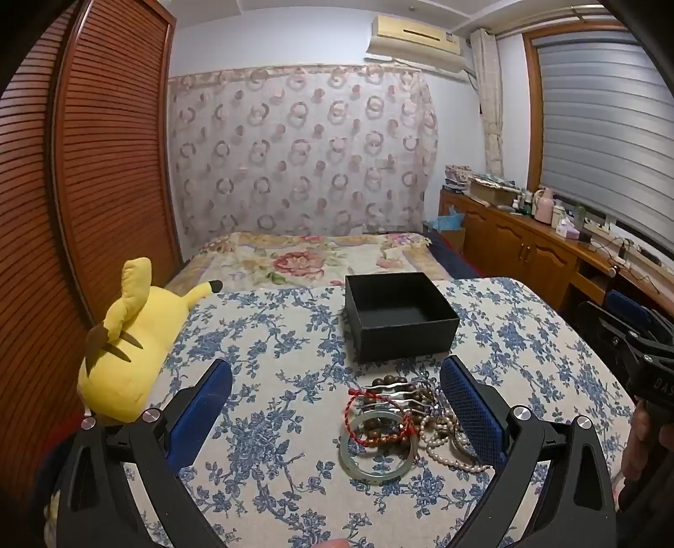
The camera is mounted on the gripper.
- blue-flowered tablecloth position in the image: (x=270, y=337)
- wooden sideboard pixel: (x=527, y=245)
- pixel of the floral cover: (x=312, y=257)
- the spot at pixel (x=538, y=171) depth estimate: 1.42 m.
- farther object (the yellow plush toy | the spot at pixel (x=442, y=250)): The spot at pixel (x=442, y=250).
